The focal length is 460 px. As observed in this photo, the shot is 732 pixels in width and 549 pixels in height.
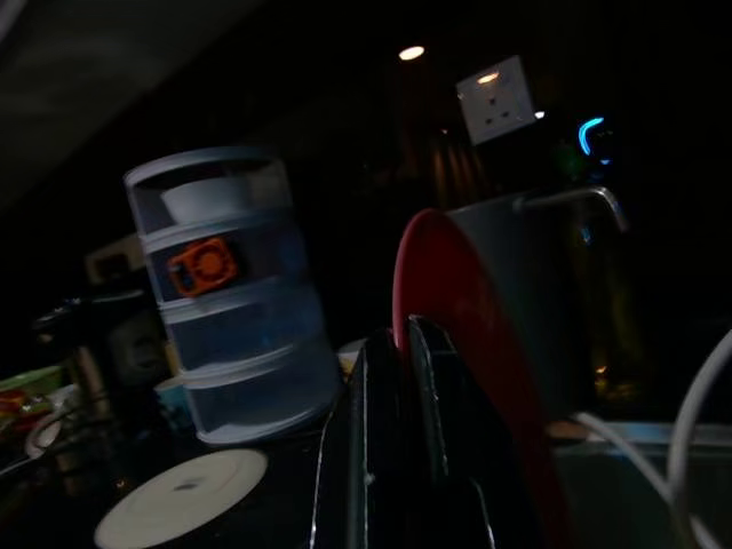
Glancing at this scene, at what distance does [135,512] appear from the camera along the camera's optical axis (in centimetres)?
53.2

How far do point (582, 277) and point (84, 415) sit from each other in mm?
830

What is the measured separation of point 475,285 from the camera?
20.5 cm

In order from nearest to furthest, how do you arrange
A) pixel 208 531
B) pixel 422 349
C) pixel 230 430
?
1. pixel 422 349
2. pixel 208 531
3. pixel 230 430

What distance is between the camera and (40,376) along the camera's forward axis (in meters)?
1.167

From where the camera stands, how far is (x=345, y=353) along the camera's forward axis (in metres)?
0.676

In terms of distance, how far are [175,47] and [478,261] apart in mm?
709

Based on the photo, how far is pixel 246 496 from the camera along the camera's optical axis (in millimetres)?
511

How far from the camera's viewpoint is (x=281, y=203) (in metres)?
0.687

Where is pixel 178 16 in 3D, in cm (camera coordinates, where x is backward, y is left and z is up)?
(-64.9, 25.9, 35.0)

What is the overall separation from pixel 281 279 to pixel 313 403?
0.184 meters

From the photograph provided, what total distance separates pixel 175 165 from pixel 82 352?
40.2 centimetres

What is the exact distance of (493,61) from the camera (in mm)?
563

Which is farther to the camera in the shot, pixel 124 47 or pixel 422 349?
pixel 124 47

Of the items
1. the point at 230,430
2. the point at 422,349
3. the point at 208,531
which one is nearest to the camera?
the point at 422,349

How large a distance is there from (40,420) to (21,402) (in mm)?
63

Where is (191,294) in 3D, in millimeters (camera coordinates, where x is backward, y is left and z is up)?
(-633, 235, -38)

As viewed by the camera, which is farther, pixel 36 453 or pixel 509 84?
pixel 36 453

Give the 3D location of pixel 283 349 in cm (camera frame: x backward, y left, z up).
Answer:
(-65.2, 11.4, -11.7)

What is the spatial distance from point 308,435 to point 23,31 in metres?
0.628

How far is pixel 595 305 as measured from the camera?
483mm

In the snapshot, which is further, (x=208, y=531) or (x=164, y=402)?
(x=164, y=402)

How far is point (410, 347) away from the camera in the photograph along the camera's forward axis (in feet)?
0.319
